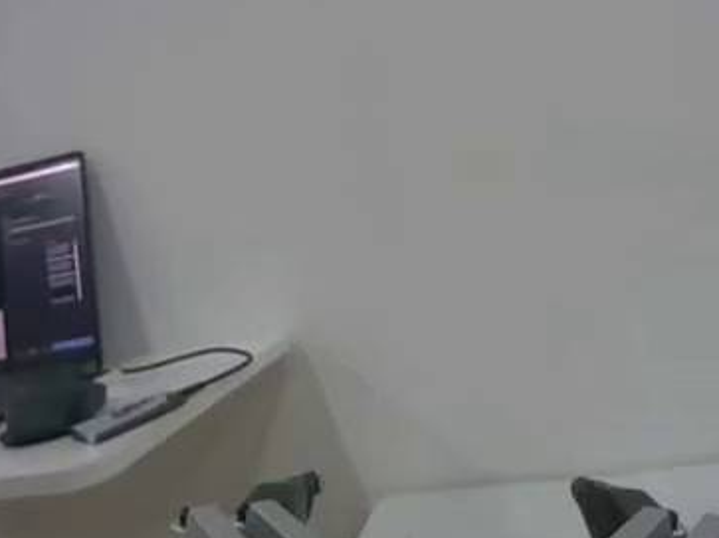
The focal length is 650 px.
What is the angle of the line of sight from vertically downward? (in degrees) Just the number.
83
